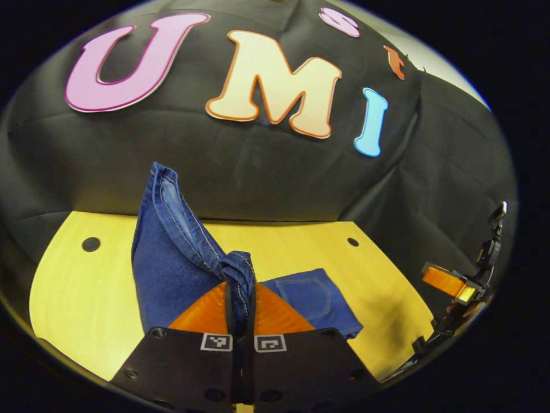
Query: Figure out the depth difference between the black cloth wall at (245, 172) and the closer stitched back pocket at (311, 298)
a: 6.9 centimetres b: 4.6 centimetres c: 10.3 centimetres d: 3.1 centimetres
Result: c
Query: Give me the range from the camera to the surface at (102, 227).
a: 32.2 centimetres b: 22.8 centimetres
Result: a
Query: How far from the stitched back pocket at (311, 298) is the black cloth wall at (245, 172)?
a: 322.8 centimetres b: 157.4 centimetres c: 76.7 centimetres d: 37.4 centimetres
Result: d
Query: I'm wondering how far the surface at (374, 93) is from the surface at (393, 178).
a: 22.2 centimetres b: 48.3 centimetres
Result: b
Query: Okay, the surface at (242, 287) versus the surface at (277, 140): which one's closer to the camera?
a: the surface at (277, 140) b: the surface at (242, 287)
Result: b
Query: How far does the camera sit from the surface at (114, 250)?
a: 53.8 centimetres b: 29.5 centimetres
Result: b
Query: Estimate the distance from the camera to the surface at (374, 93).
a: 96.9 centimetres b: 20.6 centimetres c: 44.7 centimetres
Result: c
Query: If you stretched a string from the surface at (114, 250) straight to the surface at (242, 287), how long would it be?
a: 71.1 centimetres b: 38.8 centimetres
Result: b
